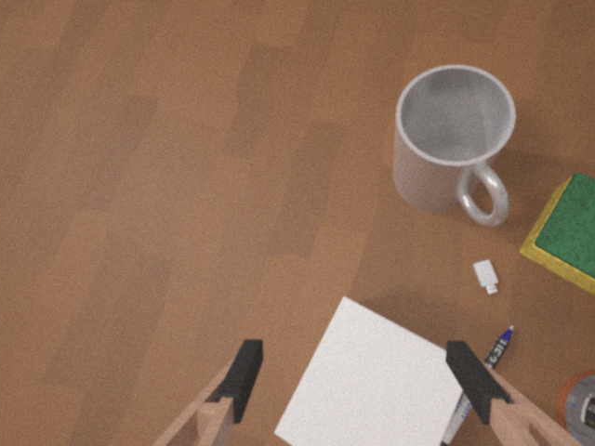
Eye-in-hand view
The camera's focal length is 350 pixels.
Operator: The plug seen at 486,276 is it farther from camera than the box seen at 371,386? Yes or no?
Robot: Yes.
Operator: what's the real distance the box seen at 371,386 to the mug seen at 452,132
Report lengths in metres.
Robot: 0.232
Operator: Point 250,416 is how far from the camera in metres?
Robot: 0.306
Operator: how far away is point 278,22 from the camera in this shot
Report lengths in metres.
Robot: 0.418
Operator: From this vantage point, how far off is the pen seen at 463,403 in metres?
Robot: 0.260
Operator: Please tell me the depth of point 432,147 as seen from the camera. Report lengths in metres.
Robot: 0.327
